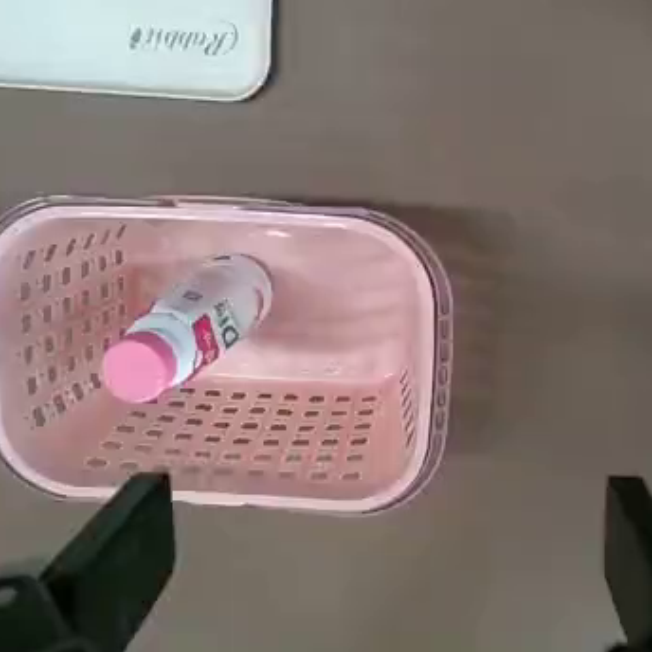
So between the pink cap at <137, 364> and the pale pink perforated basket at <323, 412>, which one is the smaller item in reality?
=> The pink cap
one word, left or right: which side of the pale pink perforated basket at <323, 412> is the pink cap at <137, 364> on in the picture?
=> Left
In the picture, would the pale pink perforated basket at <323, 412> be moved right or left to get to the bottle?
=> Left
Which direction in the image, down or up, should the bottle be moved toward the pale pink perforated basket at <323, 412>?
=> Down
